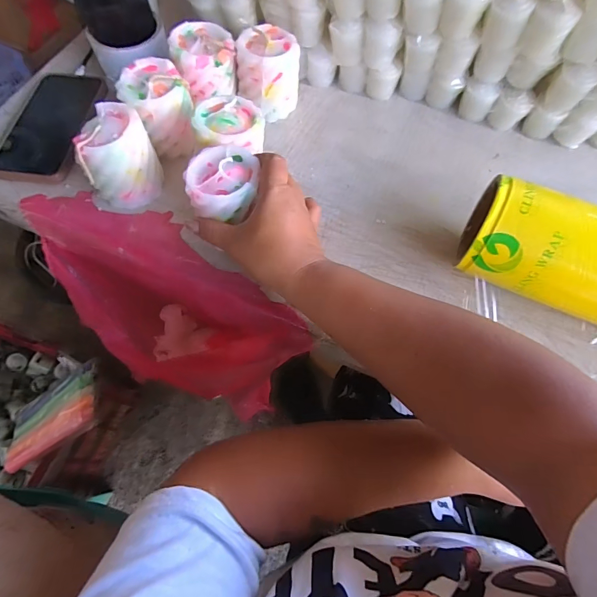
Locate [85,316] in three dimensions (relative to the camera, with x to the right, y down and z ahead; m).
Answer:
(-0.244, 0.021, 0.436)

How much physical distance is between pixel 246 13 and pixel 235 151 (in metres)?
0.20

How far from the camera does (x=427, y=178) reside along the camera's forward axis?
420 millimetres

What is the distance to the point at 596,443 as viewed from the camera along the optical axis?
18.2cm

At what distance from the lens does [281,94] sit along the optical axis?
1.410 feet

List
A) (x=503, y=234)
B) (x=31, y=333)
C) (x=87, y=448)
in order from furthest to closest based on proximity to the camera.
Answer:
(x=31, y=333) > (x=87, y=448) > (x=503, y=234)

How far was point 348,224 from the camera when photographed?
393 millimetres

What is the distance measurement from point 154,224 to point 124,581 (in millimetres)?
301

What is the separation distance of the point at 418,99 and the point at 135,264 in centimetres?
38.8

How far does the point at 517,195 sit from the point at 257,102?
0.29m

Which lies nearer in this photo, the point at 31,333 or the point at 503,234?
the point at 503,234

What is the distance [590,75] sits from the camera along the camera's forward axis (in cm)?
37.2

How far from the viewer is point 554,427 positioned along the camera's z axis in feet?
0.64

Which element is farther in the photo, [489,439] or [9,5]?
[9,5]

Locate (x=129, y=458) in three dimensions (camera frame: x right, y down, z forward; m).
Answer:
(-0.451, 0.426, 1.012)

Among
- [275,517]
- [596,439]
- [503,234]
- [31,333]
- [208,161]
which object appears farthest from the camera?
[31,333]

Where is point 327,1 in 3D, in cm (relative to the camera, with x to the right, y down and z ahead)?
(3.0, -30.6, 39.1)

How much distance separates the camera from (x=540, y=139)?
0.46m

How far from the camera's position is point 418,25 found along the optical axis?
0.38 m

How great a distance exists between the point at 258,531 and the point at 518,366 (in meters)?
0.20

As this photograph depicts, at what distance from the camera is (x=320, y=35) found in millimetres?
427

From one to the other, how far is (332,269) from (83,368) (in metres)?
0.66

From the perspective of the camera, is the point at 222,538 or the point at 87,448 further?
the point at 87,448
